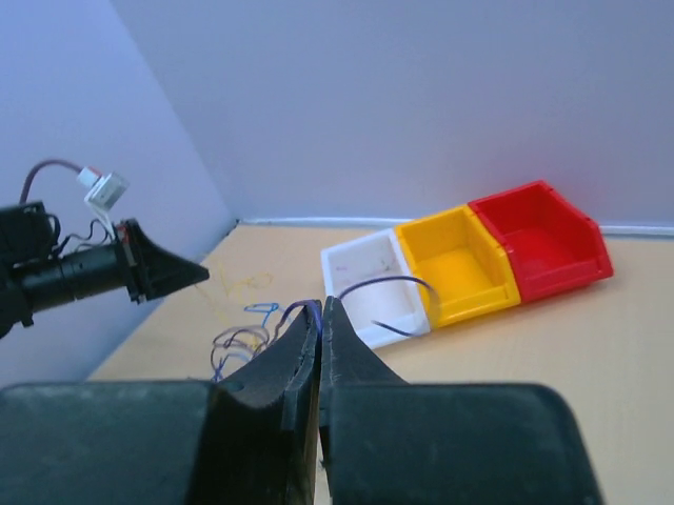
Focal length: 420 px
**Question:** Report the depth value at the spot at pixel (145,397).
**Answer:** 1.3 inches

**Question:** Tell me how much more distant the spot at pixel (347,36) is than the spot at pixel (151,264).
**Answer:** 4.4 inches

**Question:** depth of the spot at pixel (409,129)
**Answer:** 26.7 inches

